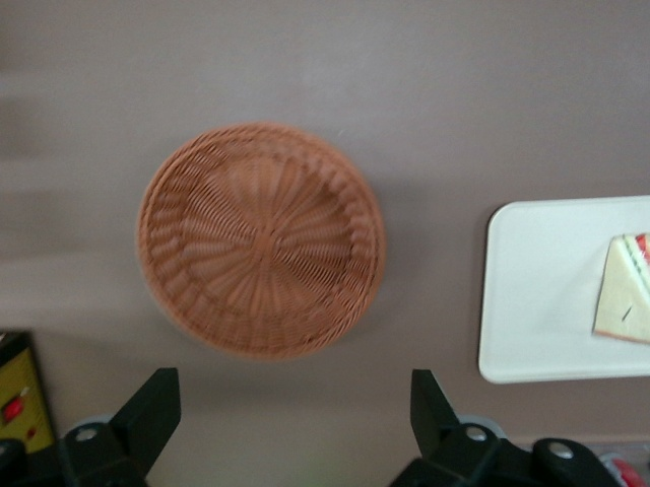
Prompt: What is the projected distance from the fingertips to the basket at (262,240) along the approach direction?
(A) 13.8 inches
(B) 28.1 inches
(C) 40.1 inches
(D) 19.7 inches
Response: (A)

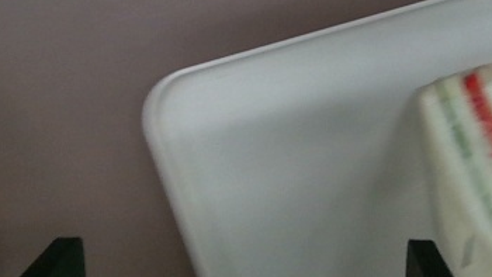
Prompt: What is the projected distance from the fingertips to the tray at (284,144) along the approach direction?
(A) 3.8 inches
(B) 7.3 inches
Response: (B)

